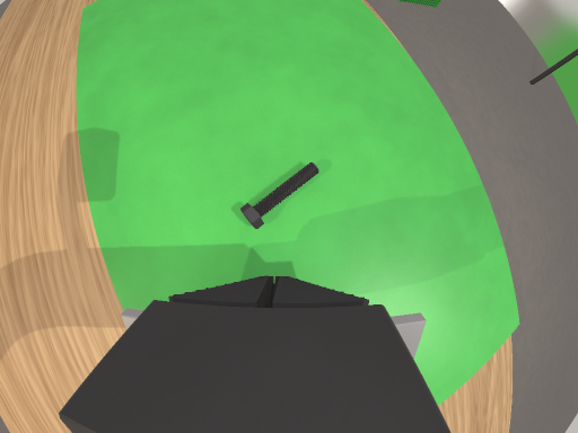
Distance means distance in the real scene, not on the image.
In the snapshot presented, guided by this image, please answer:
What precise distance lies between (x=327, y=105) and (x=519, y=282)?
1825 millimetres

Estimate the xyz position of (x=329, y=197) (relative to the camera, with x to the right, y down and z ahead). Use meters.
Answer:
(0.023, -0.011, 0.148)

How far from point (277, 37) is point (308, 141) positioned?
0.309ft

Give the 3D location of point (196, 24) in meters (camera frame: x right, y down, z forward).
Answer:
(-0.075, -0.156, 0.156)

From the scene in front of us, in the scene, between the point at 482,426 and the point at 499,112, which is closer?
the point at 482,426

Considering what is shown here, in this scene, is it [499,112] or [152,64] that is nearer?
[152,64]

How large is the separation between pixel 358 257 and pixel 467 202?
4.12 inches

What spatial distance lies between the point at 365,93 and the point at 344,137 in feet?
0.143

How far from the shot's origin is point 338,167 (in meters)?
0.151

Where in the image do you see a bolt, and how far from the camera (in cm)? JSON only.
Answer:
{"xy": [278, 195], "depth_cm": 13.4}

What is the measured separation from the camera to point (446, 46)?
52.59 inches

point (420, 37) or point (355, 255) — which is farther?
point (420, 37)

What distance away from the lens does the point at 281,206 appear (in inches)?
5.64

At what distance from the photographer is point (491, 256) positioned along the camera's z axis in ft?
0.525

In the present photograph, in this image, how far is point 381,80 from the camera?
168 mm

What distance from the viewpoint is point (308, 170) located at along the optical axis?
5.45 inches

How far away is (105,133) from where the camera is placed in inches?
5.30

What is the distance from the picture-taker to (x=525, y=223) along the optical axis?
1.199m
